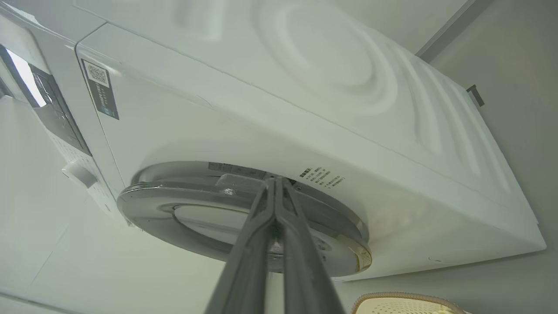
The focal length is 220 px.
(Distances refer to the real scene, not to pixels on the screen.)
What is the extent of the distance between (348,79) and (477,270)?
492 mm

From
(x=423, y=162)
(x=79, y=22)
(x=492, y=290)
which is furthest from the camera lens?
(x=492, y=290)

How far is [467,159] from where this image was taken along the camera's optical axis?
14.11 inches

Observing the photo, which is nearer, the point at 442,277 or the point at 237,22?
the point at 237,22

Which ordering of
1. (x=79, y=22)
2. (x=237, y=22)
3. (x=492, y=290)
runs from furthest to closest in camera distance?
(x=492, y=290) → (x=237, y=22) → (x=79, y=22)

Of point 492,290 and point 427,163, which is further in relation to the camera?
point 492,290

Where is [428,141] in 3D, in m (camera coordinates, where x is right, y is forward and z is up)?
(0.227, 0.324, 0.022)

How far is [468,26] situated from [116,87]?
3.068 feet

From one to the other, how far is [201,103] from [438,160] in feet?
1.080

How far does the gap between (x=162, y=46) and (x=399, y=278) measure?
2.412 feet

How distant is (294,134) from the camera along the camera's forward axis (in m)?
0.213

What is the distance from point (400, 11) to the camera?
0.636m

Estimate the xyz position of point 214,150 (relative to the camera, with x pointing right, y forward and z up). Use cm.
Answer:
(-7.1, 24.4, 0.6)

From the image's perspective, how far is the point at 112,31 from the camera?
179 millimetres

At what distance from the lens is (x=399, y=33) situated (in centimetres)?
68.0

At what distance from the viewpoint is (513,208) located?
35.3 cm

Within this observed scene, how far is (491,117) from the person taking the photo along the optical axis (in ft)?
1.743

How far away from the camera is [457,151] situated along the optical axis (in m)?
0.355

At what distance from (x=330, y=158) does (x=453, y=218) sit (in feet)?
0.683

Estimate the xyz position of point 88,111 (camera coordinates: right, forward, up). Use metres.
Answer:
(-0.205, 0.229, 0.048)

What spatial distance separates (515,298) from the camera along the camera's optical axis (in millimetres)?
363

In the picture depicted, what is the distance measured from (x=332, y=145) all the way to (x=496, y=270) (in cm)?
48.0
